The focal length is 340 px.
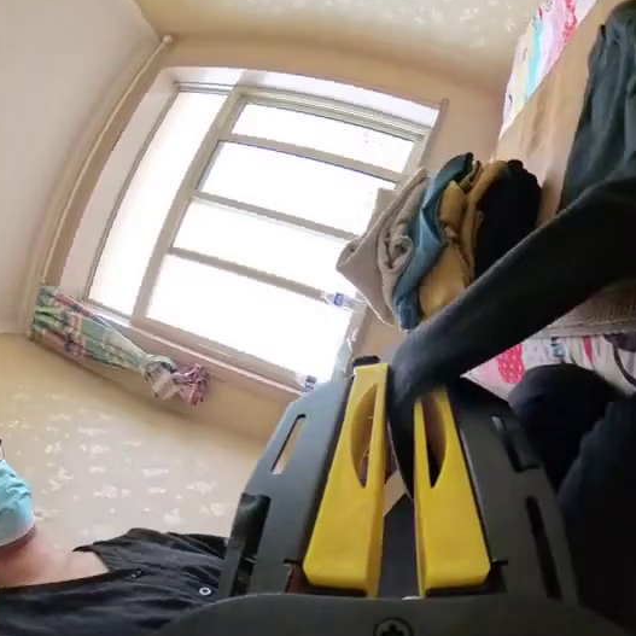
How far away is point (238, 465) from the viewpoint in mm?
1360

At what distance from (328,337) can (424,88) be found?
153.1 centimetres

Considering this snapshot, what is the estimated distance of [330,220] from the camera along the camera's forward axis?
6.270 ft

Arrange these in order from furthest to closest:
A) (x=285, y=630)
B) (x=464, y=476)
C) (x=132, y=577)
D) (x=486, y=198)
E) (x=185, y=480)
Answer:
1. (x=185, y=480)
2. (x=486, y=198)
3. (x=132, y=577)
4. (x=464, y=476)
5. (x=285, y=630)

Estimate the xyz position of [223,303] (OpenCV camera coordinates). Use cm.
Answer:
(-55.3, -9.3, 198.1)

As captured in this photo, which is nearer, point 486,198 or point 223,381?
point 486,198

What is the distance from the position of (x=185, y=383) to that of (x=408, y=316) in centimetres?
136.0

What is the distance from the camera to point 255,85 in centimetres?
206.3

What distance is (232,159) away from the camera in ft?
6.91

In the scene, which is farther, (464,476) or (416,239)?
(416,239)

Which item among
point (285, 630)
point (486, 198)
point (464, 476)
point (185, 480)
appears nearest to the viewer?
point (285, 630)

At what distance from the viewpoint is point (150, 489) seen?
3.170 feet

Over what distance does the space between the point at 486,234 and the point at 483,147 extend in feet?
4.64

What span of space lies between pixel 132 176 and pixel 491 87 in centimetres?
242.0

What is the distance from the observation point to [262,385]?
1713mm

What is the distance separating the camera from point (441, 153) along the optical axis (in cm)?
163.0

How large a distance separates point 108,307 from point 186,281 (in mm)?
677

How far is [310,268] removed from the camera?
1901 mm

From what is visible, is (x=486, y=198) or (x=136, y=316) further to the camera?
(x=136, y=316)

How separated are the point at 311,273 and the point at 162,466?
1.22 meters

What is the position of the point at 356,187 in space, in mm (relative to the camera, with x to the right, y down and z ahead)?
(200, -761, 1909)

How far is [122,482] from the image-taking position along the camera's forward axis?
0.95 metres

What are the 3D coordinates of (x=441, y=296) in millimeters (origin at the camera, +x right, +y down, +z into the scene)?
(216, -43, 574)
